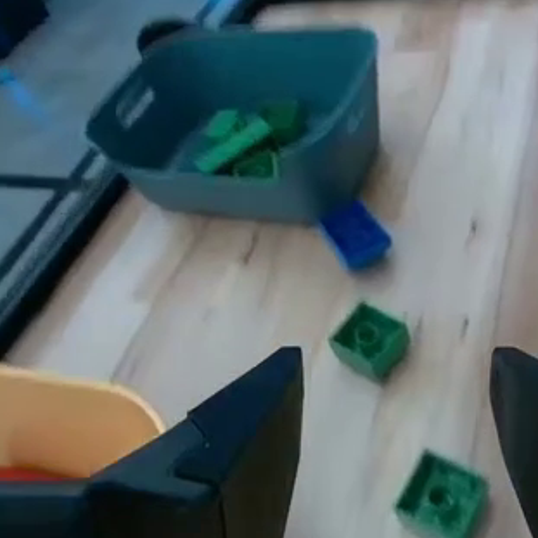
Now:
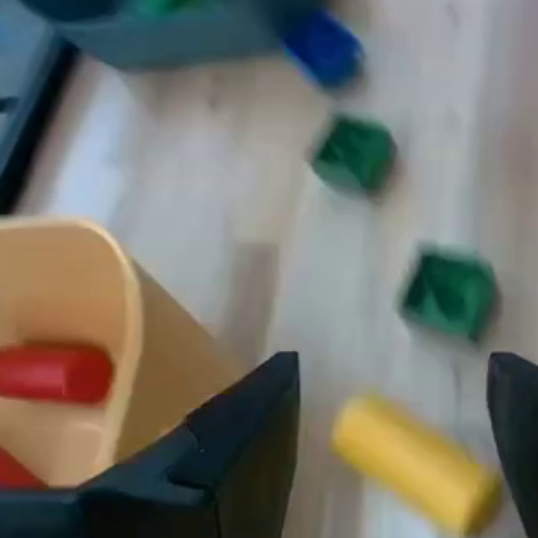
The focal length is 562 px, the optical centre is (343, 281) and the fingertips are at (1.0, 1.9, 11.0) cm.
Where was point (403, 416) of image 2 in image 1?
out of view
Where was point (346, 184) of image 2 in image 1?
[360, 368]
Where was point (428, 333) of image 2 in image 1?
out of view
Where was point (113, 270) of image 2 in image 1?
[133, 428]
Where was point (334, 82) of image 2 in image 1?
[361, 267]
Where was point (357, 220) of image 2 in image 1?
[364, 402]
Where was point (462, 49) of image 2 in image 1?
[480, 263]
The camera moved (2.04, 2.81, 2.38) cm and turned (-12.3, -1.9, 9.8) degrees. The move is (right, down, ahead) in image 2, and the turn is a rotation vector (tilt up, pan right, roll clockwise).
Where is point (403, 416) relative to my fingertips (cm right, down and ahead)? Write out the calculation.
In image 1: out of view, so can't triangulate
Estimated depth ~ 22.0 cm
Right of the camera = (x - centre x) * depth / focal length = (403 - 343) * 22.0 / 562 = 2.3 cm
Down from the camera = (y - centre y) * depth / focal length = (416 - 281) * 22.0 / 562 = 5.3 cm
From the fingertips = (right, down, depth) - fingertips = (2.3, 5.3, 22.0) - (1.0, 1.9, 11.0) = (1.3, 3.4, 11.0) cm
Between the fingers? no
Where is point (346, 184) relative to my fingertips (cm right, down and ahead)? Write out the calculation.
In image 1: (360, 368)
Lens distortion: small
Without the rotation = (360, 368) rotated by (12.3, 1.9, -9.8) degrees = (383, 242)
Parallax in y = 242 - 184 = 58 px
Pixels from centre = 242 - 281 = -39 px
Depth = (focal length * move down - pixels from centre * move ahead) / parallax = (562 * 2.81 - (-39) * 2.38) / 58 = (1579.22 - (-92.82)) / 58 = 1672.04 / 58 = 28.8 cm
Right of the camera = (x - centre x) * depth / focal length = (346 - 343) * 28.8 / 562 = 0.2 cm
Down from the camera = (y - centre y) * depth / focal length = (184 - 281) * 28.8 / 562 = -5.0 cm
From the fingertips = (right, down, depth) - fingertips = (0.2, -5.0, 28.8) - (1.0, 1.9, 11.0) = (-0.8, -6.9, 17.8) cm
Between the fingers? no
